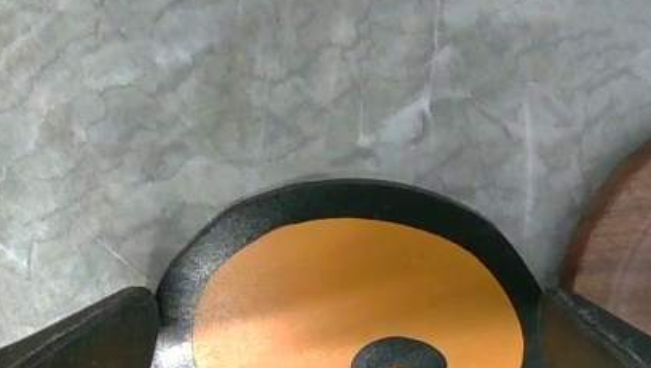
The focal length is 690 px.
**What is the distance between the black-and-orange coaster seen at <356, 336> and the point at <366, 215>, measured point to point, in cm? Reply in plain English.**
The point at <366, 215> lies at a distance from the black-and-orange coaster seen at <356, 336> of about 2.9 centimeters.

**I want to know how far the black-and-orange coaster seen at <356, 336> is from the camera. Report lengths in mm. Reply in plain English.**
The camera sees the black-and-orange coaster seen at <356, 336> at a depth of 156 millimeters.

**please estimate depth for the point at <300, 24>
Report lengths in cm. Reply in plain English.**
From where the picture was taken, the point at <300, 24> is about 13.9 centimeters away.

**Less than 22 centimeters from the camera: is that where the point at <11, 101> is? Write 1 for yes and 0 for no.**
1

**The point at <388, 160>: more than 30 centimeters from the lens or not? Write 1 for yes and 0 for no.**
0

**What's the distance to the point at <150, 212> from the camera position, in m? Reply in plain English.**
Along the camera's viewing axis, the point at <150, 212> is 0.151 meters out.

